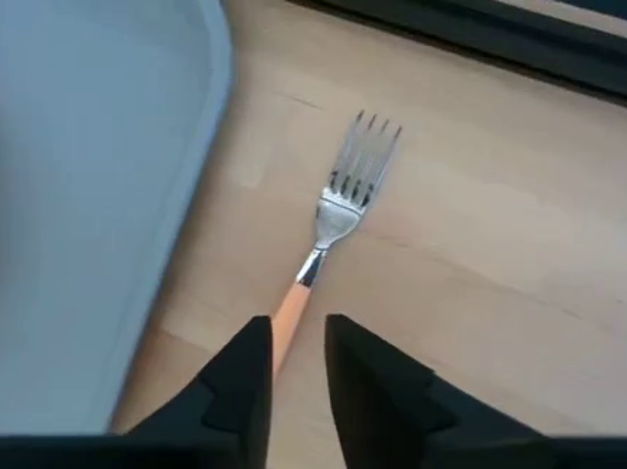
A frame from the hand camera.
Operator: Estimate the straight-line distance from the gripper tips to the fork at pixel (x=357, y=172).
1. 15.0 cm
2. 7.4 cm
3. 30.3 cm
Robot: 1.
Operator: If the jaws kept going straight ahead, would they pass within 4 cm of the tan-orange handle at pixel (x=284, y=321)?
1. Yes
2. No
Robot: 2.
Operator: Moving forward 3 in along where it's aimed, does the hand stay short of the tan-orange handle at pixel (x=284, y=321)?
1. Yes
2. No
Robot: 1.
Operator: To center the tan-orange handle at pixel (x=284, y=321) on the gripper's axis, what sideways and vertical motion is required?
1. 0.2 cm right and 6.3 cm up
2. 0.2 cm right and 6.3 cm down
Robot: 2.
